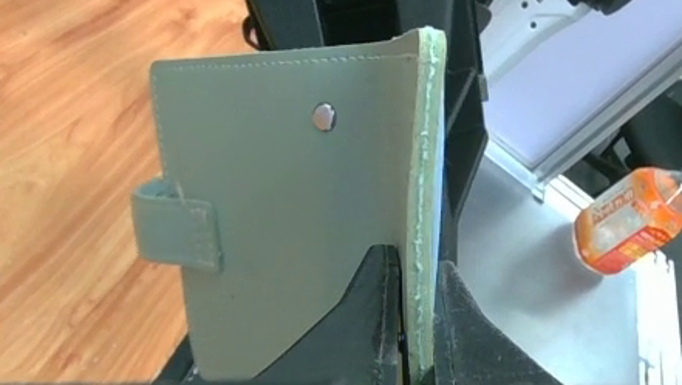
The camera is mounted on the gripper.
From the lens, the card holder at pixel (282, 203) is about 169 millimetres away.
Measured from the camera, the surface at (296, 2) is 178 millimetres away.
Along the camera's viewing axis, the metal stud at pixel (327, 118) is 155 millimetres out.
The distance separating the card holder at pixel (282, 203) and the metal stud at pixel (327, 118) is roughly 27 millimetres.
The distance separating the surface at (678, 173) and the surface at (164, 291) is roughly 638 millimetres.
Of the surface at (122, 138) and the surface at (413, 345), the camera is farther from the surface at (122, 138).
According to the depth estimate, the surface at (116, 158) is 625 millimetres from the camera.
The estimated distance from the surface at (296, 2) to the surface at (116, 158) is 484 millimetres.
